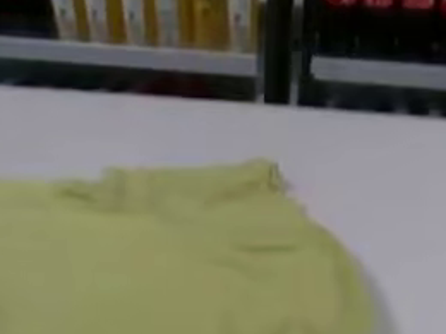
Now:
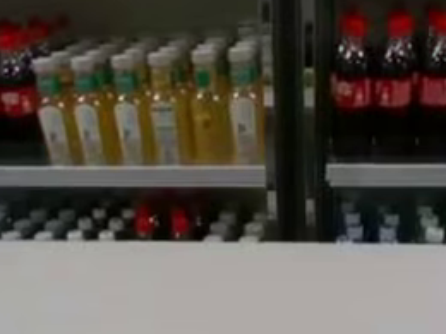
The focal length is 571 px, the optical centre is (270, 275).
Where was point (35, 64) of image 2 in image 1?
out of view
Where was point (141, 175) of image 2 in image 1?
[142, 56]
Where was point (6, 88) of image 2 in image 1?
out of view
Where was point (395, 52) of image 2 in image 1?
out of view
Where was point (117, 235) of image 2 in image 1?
hidden
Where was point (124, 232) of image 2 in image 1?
hidden
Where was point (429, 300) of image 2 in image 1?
[365, 150]
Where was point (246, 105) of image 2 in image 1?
out of view
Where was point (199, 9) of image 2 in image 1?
out of view
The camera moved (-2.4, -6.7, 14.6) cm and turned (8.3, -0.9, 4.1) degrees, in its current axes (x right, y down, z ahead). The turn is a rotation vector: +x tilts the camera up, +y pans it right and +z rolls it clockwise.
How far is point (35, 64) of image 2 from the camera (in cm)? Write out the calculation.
Same point in image 1: out of view, so can't triangulate
Estimated depth ≈ 102.5 cm
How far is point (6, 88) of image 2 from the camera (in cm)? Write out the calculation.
Same point in image 1: out of view, so can't triangulate
Estimated depth ≈ 104.9 cm
